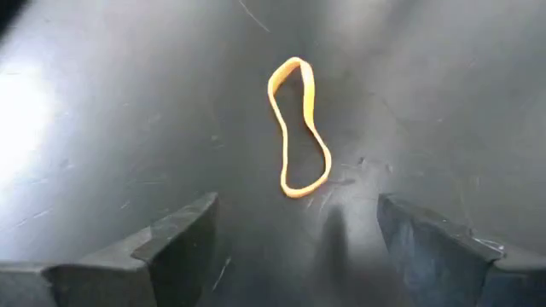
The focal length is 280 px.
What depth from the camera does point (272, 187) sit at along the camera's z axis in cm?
14.3

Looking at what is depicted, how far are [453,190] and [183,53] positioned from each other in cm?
17.1

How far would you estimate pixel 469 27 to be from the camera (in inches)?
6.96

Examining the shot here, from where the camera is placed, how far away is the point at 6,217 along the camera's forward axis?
0.14m

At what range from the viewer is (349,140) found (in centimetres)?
15.2

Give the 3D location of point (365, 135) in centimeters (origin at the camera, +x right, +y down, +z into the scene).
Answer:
(5.0, -1.2, 15.3)

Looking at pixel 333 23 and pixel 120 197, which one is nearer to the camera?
pixel 120 197

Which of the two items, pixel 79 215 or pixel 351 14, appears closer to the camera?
pixel 79 215

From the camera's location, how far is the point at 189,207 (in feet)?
0.30

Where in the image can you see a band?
[299, 128]

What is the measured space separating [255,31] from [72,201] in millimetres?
139

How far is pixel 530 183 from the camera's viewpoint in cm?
14.8

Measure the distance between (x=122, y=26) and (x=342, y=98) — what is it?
143mm

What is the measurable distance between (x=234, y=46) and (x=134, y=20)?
6.6cm

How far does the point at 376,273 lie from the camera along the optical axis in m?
0.13

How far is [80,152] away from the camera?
0.479 feet

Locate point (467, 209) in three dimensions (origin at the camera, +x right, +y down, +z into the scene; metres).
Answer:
(0.100, 0.028, 0.143)
